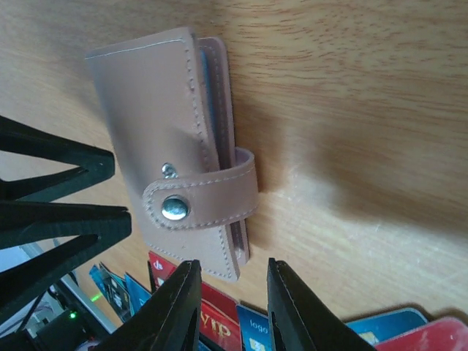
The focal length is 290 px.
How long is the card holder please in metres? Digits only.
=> 0.104
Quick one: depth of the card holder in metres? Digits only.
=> 0.098
